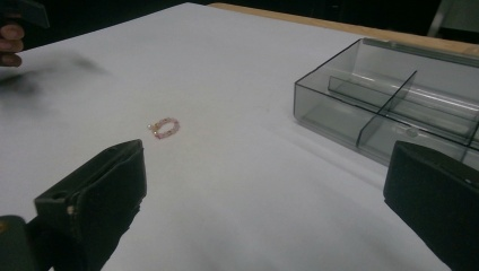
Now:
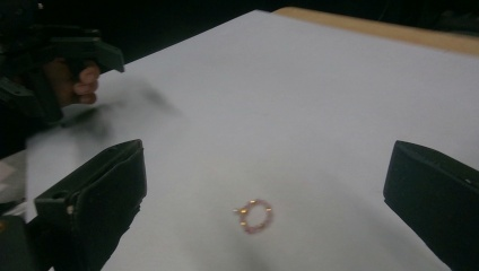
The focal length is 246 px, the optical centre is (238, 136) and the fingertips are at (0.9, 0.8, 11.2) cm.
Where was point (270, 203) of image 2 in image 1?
[178, 120]
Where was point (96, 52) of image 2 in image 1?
[18, 9]
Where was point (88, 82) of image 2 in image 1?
[11, 39]
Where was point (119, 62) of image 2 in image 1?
[42, 16]
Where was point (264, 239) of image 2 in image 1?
[171, 140]
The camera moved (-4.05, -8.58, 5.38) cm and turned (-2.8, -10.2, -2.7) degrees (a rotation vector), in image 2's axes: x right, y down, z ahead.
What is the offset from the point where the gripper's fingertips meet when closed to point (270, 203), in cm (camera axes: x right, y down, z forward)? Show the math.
Match in image 1: (178, 120)
Lens distortion: small
Without the rotation = (178, 120) rotated by (2.8, 10.2, 2.7) degrees = (224, 107)
Shift in y = 107 - 203 = -96 px
Pixels from centre = 107 - 136 = -29 px
Depth = (focal length * move down - pixels from centre * move ahead) / shift = (246 * (-8.58) - (-29) * 5.38) / (-96) = (-2110.68 - (-156.02)) / (-96) = -1954.66 / (-96) = 20.4 cm
Right of the camera = (x - centre x) * depth / focal length = (270 - 238) * 20.4 / 246 = 2.7 cm
Down from the camera = (y - centre y) * depth / focal length = (203 - 136) * 20.4 / 246 = 5.6 cm
Offset = (right, down, depth) - fingertips = (2.7, 5.6, 20.4) - (0.9, 0.8, 11.2) = (1.8, 4.8, 9.2) cm
If I closed now, would that point be between the fingertips? no
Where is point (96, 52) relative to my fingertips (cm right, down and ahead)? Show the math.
Match in image 1: (18, 9)
Lens distortion: small
Without the rotation = (18, 9) rotated by (2.8, 10.2, 2.7) degrees = (88, 2)
Shift in y = 2 - 52 = -50 px
Pixels from centre = 2 - 136 = -134 px
Depth = (focal length * move down - pixels from centre * move ahead) / shift = (246 * (-8.58) - (-134) * 5.38) / (-50) = (-2110.68 - (-720.92)) / (-50) = -1389.76 / (-50) = 27.8 cm
Right of the camera: about -16.2 cm
Down from the camera: about -9.6 cm
Offset = (right, down, depth) - fingertips = (-16.2, -9.6, 27.8) - (0.9, 0.8, 11.2) = (-17.1, -10.4, 16.6) cm
If I closed now, would that point be between the fingertips? no
